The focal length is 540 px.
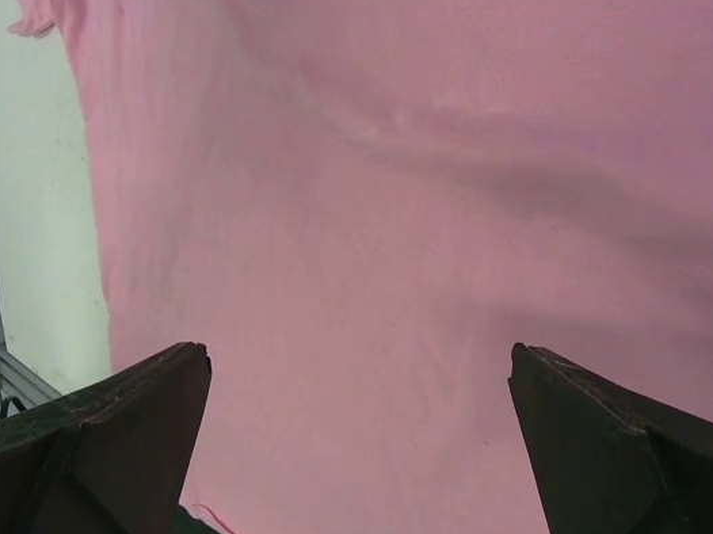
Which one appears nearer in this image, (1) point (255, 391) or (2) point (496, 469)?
(2) point (496, 469)

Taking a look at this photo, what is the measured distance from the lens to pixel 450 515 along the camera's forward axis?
26.0 centimetres

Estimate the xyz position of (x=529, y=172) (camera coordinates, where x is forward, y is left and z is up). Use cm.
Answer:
(20.1, -6.5, 3.6)

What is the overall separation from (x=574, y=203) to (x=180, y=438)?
15.1 cm

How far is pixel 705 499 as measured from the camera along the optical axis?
0.064 metres

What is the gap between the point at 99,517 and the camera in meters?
0.087

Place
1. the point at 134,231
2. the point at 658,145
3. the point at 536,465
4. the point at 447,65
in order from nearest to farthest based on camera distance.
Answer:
the point at 536,465, the point at 658,145, the point at 447,65, the point at 134,231

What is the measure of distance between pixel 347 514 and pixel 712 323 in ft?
0.735

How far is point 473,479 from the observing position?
0.246m

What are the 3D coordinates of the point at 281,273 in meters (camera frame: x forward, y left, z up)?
(0.307, 0.043, -0.004)

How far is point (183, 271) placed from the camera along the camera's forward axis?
0.375 metres

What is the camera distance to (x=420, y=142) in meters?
0.230

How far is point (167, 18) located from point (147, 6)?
24 mm

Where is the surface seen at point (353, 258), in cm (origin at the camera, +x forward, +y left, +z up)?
(26.8, 0.2, 0.4)

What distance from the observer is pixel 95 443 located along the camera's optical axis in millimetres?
85

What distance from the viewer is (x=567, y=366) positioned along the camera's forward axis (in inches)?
4.60

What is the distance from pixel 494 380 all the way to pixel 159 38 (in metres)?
0.292

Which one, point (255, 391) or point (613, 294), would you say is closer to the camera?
point (613, 294)

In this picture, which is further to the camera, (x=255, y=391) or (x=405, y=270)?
(x=255, y=391)

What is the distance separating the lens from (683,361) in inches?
7.01

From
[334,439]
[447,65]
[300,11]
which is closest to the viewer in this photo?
[447,65]

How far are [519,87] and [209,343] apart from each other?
0.267 metres

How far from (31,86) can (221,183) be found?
0.944ft
